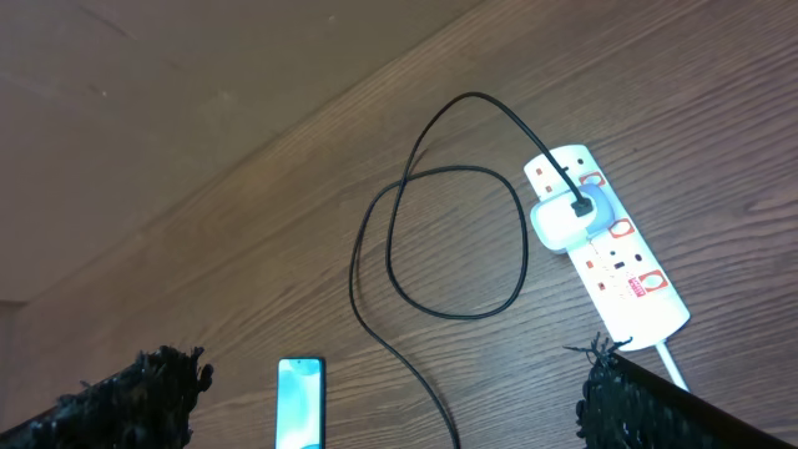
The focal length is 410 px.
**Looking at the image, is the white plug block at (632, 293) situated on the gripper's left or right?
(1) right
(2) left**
(1)

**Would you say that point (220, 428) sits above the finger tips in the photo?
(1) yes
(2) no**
(2)

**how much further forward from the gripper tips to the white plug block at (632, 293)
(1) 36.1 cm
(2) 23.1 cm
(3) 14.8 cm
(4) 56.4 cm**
(2)

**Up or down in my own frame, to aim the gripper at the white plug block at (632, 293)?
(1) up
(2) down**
(2)

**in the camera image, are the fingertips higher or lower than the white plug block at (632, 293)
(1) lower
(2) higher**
(1)

